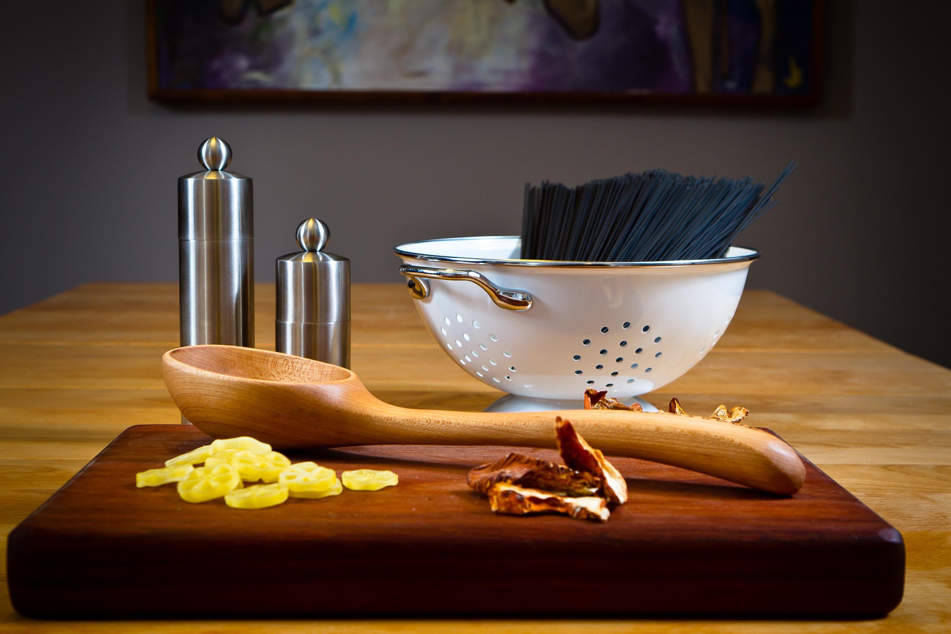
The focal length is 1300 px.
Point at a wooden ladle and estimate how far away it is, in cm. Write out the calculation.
Pixel: (371, 421)
Endpoints: (166, 383), (804, 469)
Apparent size = √((804 − 166)² + (469 − 383)²) = 644 px
Physical size ≈ 34.5 cm
Distance from the camera = focal length × physical size / apparent size = 1300 × 34.5 / 644 = 69.6 cm
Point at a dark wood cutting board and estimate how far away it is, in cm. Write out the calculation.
Pixel: (447, 545)
Endpoints: (8, 545), (900, 551)
Apparent size = √((900 − 8)² + (551 − 545)²) = 892 px
Physical size ≈ 40.4 cm
Distance from the camera = focal length × physical size / apparent size = 1300 × 40.4 / 892 = 58.9 cm
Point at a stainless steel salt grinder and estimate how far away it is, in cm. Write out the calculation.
Pixel: (215, 253)
Endpoints: (213, 137), (217, 342)
Apparent size = √((217 − 213)² + (342 − 137)²) = 205 px
Physical size ≈ 12.8 cm
Distance from the camera = focal length × physical size / apparent size = 1300 × 12.8 / 205 = 81.2 cm
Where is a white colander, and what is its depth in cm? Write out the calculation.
Pixel: (570, 316)
Endpoints: (418, 307), (727, 324)
Apparent size = √((727 − 418)² + (324 − 307)²) = 309 px
Physical size ≈ 18.6 cm
Distance from the camera = focal length × physical size / apparent size = 1300 × 18.6 / 309 = 78.3 cm
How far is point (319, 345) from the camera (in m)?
0.80
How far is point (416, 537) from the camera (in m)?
0.59
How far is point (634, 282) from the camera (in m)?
0.76
